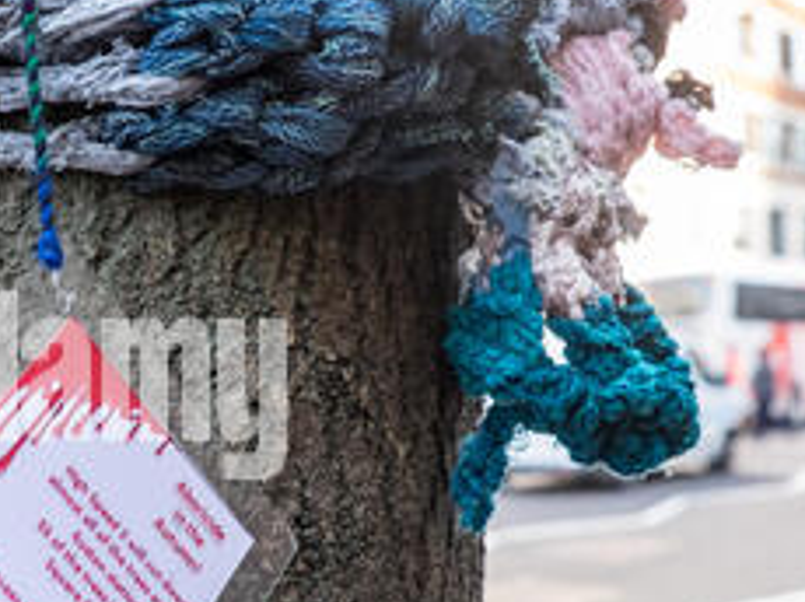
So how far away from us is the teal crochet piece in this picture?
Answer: 81.7 centimeters
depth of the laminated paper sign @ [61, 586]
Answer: 82.1 centimeters
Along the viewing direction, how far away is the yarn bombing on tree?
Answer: 79.7 centimeters
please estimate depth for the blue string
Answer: 78.8 centimeters
